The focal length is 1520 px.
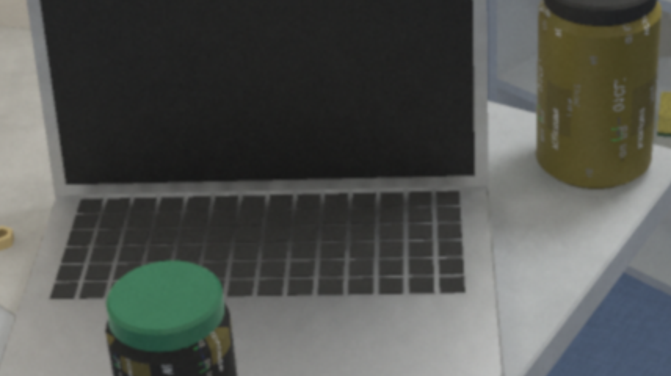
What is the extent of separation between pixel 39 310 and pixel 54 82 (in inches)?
6.40

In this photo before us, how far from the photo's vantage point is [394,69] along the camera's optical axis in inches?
39.64

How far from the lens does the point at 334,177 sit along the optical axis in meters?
1.05

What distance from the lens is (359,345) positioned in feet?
3.00

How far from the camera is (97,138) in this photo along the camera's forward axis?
3.413 feet

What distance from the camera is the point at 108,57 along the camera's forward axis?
3.318 feet

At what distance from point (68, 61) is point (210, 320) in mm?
289

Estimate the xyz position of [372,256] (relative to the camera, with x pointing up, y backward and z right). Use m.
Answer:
(-0.044, -0.985, 0.024)

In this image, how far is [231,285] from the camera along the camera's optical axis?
0.97 m

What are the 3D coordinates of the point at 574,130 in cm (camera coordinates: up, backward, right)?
(3.9, -103.2, 16.1)

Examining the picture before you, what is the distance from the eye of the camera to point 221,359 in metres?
0.81

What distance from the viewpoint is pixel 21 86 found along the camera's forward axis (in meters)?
1.22
